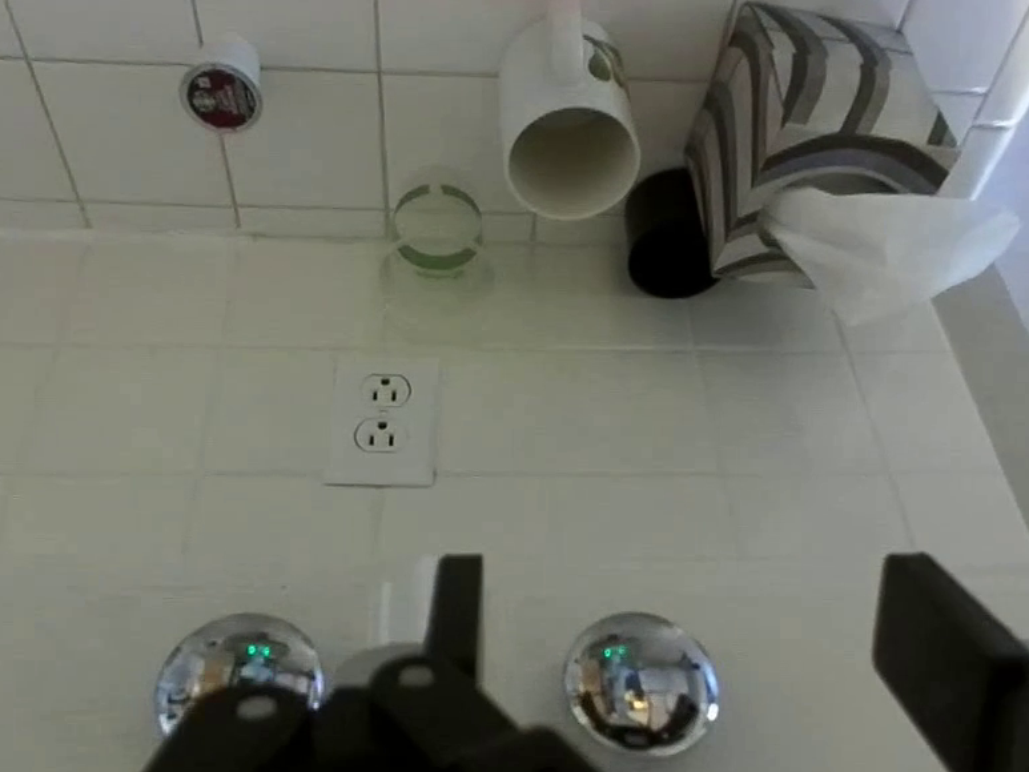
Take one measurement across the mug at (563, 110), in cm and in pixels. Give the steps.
True size ≈ 7.7 cm
Endpoints: (499, 121), (629, 99)
Size in the image = √((629 - 499)² + (121 - 99)²) = 132 px
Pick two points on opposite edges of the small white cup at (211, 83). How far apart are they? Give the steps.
True size ≈ 4.7 cm
Endpoints: (181, 83), (260, 83)
Size in the image = 260 - 181 = 79 px
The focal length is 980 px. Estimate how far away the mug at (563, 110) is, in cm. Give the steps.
Distance from the camera = focal length · true size / size in the image = 980 · 7.7 / 132 = 57.2 cm
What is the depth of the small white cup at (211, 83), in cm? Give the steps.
Distance from the camera = focal length · true size / size in the image = 980 · 4.7 / 79 = 58.3 cm
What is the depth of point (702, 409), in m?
0.66
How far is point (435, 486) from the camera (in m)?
0.61
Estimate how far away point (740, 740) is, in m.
0.19
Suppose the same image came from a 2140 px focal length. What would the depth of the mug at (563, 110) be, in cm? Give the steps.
Distance from the camera = focal length · true size / size in the image = 2140 · 7.7 / 132 = 124.8 cm
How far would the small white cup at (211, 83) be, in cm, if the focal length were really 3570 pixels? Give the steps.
Distance from the camera = focal length · true size / size in the image = 3570 · 4.7 / 79 = 212.4 cm
